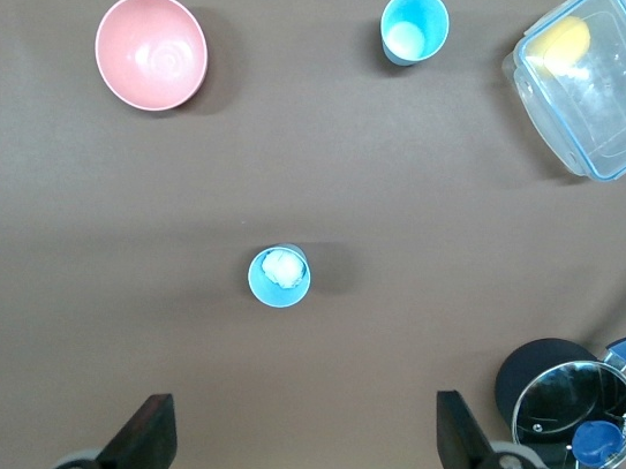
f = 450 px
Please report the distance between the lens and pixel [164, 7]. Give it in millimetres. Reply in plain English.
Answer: The depth at pixel [164, 7] is 551 millimeters.
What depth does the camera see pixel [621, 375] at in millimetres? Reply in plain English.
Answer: From where the picture was taken, pixel [621, 375] is about 552 millimeters away.
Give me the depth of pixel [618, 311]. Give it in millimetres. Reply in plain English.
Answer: The distance between the lens and pixel [618, 311] is 615 millimeters.
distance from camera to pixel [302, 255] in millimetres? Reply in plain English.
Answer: From the lens, pixel [302, 255] is about 597 millimeters away.
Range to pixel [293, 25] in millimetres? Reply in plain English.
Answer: The estimated depth of pixel [293, 25] from the camera is 577 millimeters.
